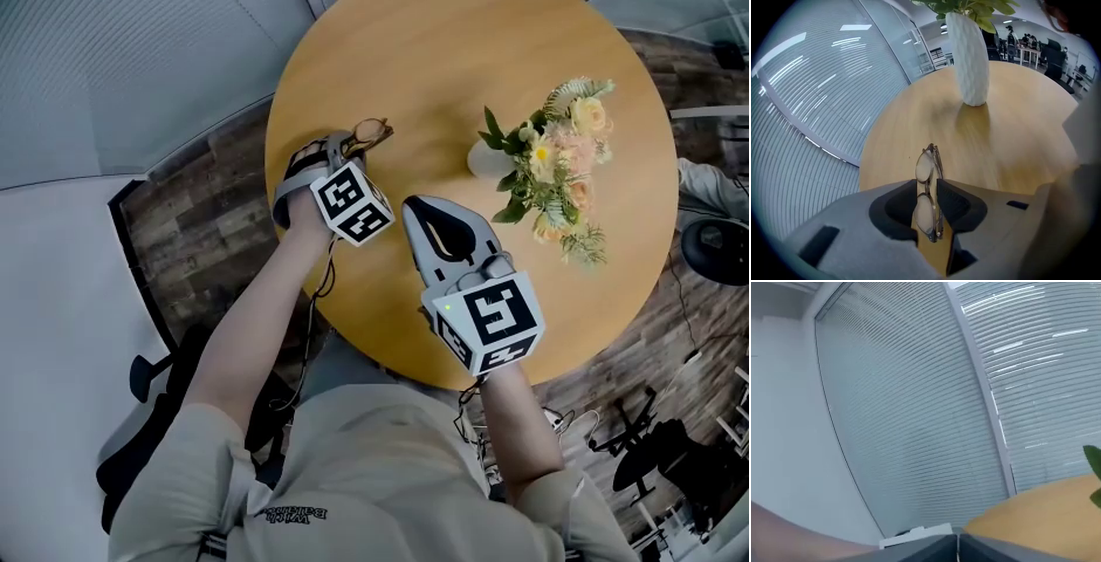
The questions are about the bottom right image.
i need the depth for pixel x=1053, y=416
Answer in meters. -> roughly 0.491 m
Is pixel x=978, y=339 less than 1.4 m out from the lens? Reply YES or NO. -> YES
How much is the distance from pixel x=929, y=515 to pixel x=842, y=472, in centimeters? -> roughly 76.5 cm
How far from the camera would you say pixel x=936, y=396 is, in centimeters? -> roughly 73.0 cm
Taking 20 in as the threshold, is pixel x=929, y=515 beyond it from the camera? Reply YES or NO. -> YES
